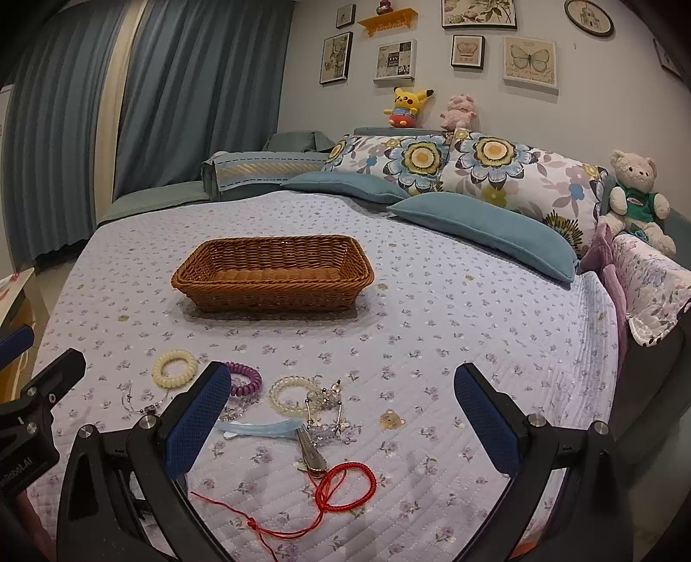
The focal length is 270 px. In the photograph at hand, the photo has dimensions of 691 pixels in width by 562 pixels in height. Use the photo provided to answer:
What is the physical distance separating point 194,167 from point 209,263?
6.991 ft

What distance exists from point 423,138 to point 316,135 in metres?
1.057

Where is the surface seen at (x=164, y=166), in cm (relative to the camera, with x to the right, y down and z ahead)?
(-156.2, -106.3, 174.6)

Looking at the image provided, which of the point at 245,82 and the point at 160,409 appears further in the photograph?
the point at 245,82

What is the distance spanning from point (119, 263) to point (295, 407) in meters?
0.558

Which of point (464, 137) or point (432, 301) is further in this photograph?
point (464, 137)

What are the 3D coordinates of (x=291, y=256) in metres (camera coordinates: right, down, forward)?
(-0.096, -0.059, 0.486)

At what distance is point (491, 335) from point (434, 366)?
0.424ft

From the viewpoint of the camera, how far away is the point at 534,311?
1.395 feet

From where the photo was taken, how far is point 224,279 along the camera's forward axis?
43.8 cm

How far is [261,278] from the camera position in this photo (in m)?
0.445

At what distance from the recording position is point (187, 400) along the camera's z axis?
0.074m

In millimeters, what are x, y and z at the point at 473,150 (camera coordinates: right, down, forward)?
(508, -540, 852)

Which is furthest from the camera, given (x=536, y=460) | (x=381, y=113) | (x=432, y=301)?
(x=381, y=113)

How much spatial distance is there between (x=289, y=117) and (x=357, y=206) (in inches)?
70.62

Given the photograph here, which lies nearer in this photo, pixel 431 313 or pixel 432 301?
pixel 431 313

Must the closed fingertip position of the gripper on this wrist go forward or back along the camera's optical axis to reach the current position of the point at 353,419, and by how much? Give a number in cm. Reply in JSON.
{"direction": "forward", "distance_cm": 8.9}

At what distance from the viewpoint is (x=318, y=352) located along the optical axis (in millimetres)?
305

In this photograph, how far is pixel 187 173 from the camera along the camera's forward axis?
1.917 meters

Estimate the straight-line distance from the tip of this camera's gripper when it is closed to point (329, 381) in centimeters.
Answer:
14.6

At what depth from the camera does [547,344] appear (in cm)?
33.4

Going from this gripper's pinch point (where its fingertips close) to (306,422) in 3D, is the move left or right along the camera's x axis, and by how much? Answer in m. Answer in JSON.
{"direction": "left", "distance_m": 0.034}

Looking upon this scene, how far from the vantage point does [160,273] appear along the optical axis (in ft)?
1.441

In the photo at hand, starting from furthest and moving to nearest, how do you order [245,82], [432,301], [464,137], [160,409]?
[245,82]
[464,137]
[432,301]
[160,409]

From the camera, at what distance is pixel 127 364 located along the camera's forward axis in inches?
8.93

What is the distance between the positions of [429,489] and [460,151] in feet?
3.625

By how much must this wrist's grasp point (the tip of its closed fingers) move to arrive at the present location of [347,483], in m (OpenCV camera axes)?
(0.002, 0.109, 0.030)
